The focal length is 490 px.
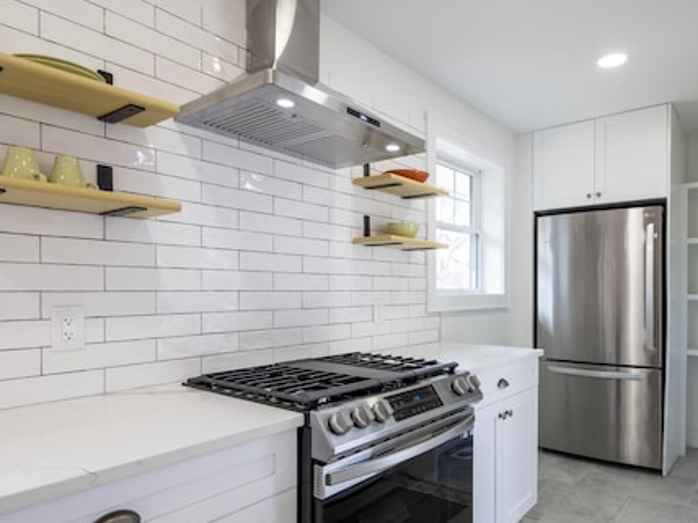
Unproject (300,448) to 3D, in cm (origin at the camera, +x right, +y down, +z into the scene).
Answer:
(-13, 51, 132)

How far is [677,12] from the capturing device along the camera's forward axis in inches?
86.7

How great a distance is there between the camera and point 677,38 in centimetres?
243

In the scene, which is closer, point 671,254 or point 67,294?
point 67,294

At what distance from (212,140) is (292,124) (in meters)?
0.31

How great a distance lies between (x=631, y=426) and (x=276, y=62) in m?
3.19

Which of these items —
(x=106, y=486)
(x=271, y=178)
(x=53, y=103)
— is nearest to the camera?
(x=106, y=486)

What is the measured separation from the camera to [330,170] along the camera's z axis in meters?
2.36

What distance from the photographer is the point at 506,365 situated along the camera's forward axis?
2265 mm

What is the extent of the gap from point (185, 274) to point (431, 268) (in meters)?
1.58

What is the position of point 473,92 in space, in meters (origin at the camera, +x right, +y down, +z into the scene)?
(0.82, -1.10, 3.20)

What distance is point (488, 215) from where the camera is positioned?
12.5 feet

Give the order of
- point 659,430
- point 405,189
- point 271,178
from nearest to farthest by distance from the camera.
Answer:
point 271,178 < point 405,189 < point 659,430

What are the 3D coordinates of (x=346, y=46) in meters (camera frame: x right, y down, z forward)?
(0.00, -1.05, 2.50)

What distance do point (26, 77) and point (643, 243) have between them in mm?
3396

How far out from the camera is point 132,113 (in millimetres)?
1567

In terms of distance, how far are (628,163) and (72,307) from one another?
3459 millimetres

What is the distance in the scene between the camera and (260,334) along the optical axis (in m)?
2.02

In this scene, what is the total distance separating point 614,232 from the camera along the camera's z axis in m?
3.34

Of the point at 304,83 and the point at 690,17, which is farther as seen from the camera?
the point at 690,17

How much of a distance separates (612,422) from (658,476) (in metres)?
0.44

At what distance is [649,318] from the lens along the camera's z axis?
124 inches

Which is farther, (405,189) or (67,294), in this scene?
(405,189)
